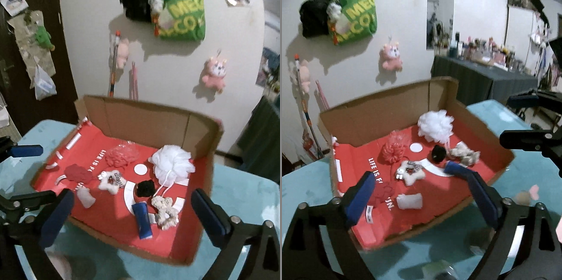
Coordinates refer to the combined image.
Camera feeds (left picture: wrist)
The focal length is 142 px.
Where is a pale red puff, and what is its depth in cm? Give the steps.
Pixel: (122, 155)
Opposite edges: (106, 162), (136, 148)
Size in the image = sqrt((136 - 106)^2 + (162 - 148)^2) = 33 px
Real size ≈ 8.0 cm
Depth = focal length * real size / size in the image = 142 * 8.0 / 33 = 34.4 cm
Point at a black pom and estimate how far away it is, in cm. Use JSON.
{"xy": [146, 187], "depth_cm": 28.0}
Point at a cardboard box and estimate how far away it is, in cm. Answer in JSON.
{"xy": [150, 118], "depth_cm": 32.3}
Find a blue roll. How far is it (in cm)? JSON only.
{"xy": [143, 220], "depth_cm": 24.2}
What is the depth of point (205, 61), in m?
0.75
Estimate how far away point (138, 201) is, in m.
0.29
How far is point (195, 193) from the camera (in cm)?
9.8
